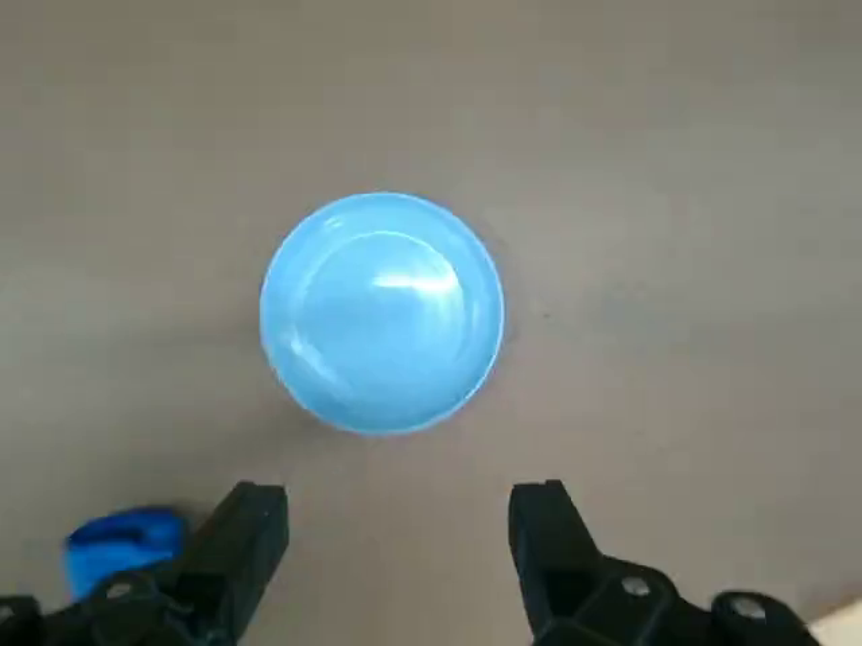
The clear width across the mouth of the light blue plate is 18 cm.
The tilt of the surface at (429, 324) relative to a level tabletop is 1°.
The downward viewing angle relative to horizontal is 85°.
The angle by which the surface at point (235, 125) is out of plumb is 90°.
